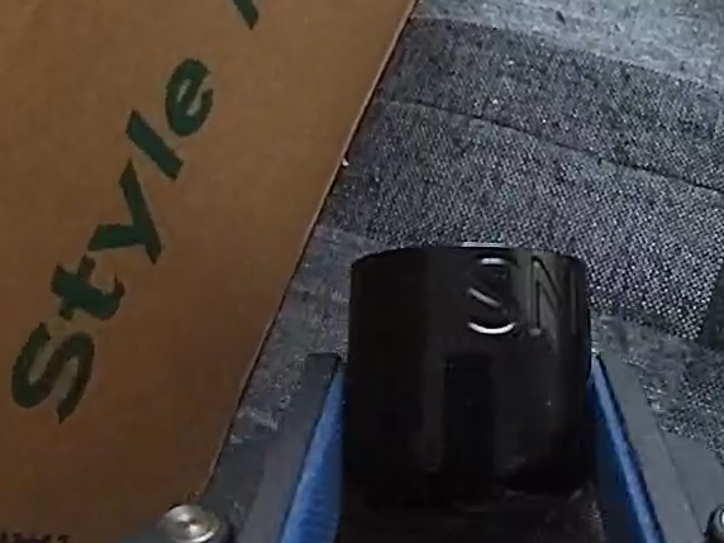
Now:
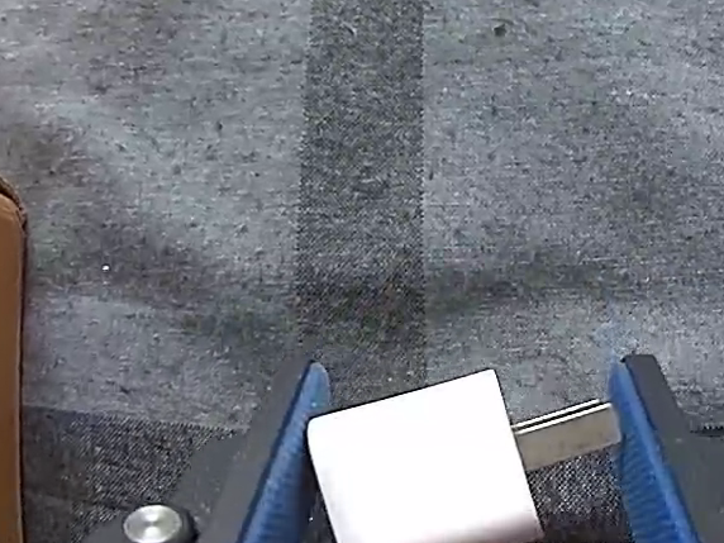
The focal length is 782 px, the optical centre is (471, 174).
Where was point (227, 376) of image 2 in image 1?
[686, 31]
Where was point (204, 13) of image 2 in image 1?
out of view
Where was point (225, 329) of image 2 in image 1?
out of view
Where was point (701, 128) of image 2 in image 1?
out of view
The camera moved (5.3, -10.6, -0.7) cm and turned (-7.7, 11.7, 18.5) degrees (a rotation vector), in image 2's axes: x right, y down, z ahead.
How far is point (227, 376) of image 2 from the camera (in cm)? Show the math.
Match in image 1: (686, 31)
Lens distortion: too large to triangulate
Depth by eye ≈ 16.7 cm
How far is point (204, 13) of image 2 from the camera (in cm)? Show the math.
Match in image 1: out of view, so can't triangulate
Depth by eye ≈ 19.2 cm
